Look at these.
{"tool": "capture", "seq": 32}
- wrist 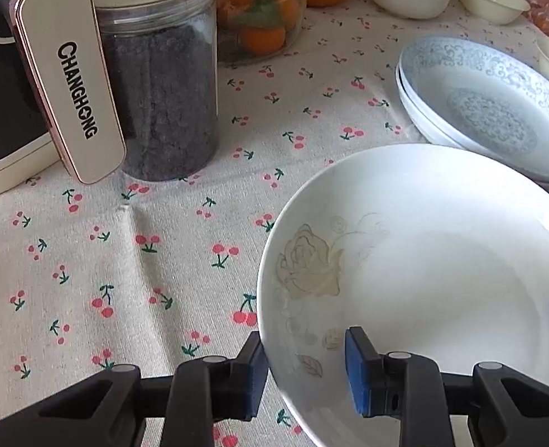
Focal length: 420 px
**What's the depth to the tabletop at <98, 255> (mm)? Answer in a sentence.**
The camera sees the tabletop at <98, 255> at a depth of 218 mm.

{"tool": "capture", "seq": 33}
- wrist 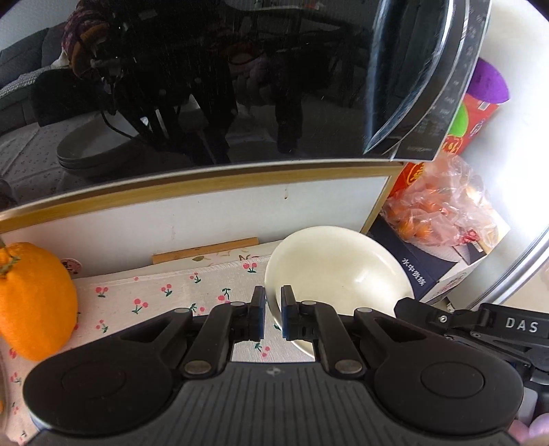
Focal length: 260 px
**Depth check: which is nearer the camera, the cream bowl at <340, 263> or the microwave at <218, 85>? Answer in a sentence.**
The cream bowl at <340, 263> and the microwave at <218, 85> differ in depth, and the closer of them is the microwave.

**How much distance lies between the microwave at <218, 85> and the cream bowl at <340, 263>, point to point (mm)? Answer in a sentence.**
In the real scene, the microwave at <218, 85> and the cream bowl at <340, 263> are separated by 170 mm, point to point.

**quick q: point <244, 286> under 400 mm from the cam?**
yes

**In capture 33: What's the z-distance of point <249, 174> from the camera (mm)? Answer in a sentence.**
Measured from the camera, point <249, 174> is 241 mm away.

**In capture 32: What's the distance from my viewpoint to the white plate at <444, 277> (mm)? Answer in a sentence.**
Looking through the camera, the white plate at <444, 277> is about 188 mm away.

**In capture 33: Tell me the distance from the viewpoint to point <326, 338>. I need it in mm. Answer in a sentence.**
Point <326, 338> lies at roughly 74 mm from the camera.

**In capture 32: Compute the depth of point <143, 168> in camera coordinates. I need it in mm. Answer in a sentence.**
The distance between the lens and point <143, 168> is 245 mm.

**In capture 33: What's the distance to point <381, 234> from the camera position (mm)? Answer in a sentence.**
From the lens, point <381, 234> is about 516 mm away.

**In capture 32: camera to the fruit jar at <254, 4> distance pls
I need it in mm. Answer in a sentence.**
Relative to the camera, the fruit jar at <254, 4> sits at a depth of 307 mm.

